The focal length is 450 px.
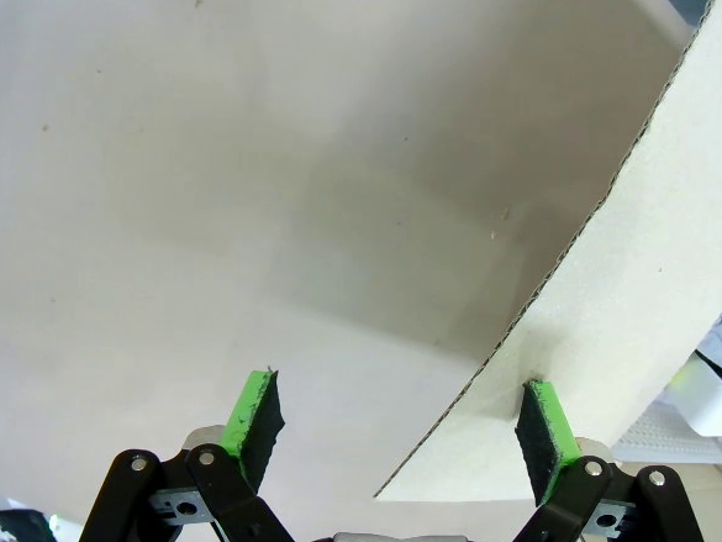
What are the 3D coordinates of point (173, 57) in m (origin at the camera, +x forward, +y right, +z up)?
(0.173, -0.085, 0.096)

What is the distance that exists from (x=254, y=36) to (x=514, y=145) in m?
0.14

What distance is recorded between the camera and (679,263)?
0.12m

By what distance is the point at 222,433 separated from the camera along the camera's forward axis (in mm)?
112

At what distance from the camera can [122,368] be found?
0.811ft

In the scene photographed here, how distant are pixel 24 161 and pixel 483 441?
246 millimetres

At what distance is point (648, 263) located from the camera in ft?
0.40

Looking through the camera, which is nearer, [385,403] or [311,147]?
[311,147]

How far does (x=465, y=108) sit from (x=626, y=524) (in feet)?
0.62

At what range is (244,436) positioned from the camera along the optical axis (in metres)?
0.11

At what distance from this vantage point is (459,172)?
0.22 m

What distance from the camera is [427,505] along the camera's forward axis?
0.38 m

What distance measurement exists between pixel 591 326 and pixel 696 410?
0.28 metres

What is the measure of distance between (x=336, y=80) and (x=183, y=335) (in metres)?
0.16

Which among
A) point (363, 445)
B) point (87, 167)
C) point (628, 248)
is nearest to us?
point (628, 248)

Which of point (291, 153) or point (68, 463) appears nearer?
point (291, 153)

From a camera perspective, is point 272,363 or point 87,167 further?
point 272,363

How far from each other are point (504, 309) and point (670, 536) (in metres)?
0.21

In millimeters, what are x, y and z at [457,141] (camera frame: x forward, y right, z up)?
(215, 48, 65)

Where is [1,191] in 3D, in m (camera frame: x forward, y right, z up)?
(0.182, -0.192, 0.043)

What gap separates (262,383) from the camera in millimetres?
135

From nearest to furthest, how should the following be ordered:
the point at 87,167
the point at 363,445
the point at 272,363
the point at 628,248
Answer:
1. the point at 628,248
2. the point at 87,167
3. the point at 272,363
4. the point at 363,445

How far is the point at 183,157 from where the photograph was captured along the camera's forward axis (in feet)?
0.65
